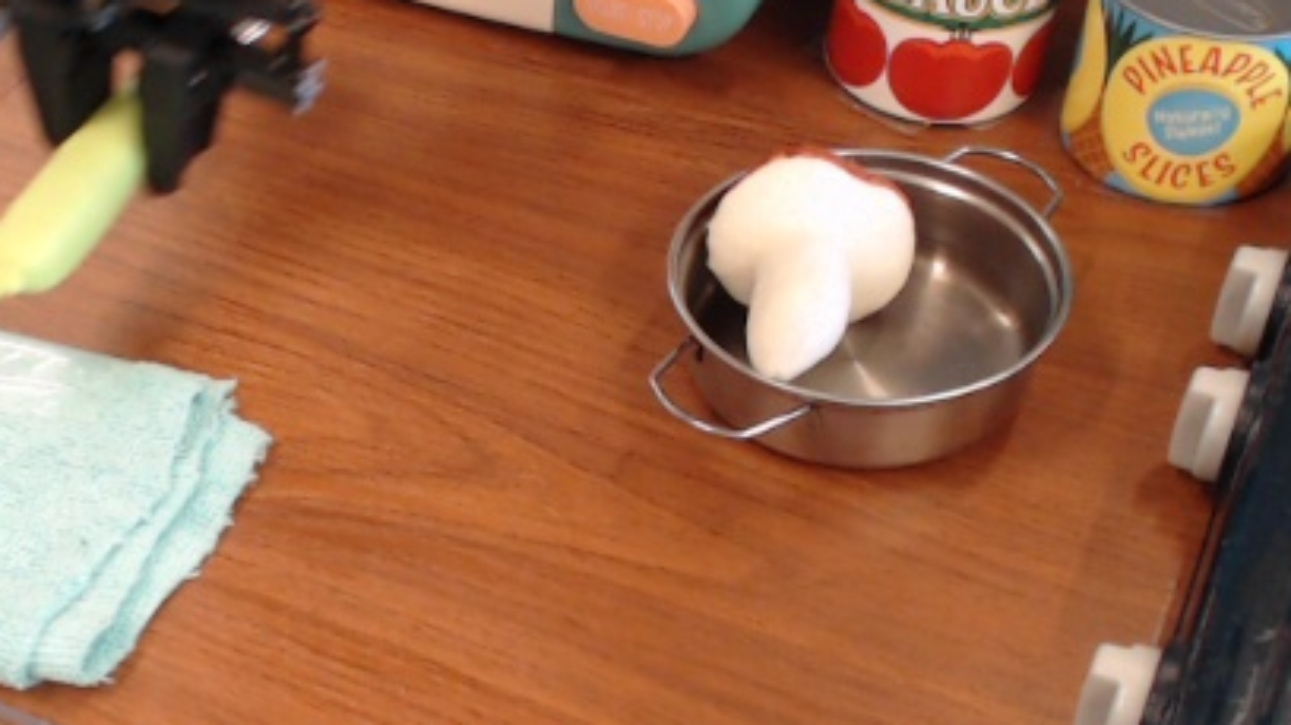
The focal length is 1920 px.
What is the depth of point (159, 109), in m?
0.487
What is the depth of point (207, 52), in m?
0.476
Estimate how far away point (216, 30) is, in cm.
47.7
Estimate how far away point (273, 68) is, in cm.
47.8
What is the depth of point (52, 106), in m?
0.500
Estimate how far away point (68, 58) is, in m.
0.490
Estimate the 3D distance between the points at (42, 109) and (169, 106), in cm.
4.0
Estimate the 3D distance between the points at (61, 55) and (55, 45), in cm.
0.3
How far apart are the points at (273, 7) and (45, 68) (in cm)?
6.7
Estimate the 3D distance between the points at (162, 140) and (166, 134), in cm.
0.3
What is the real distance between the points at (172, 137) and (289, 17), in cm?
5.1
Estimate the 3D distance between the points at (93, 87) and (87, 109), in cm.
0.6
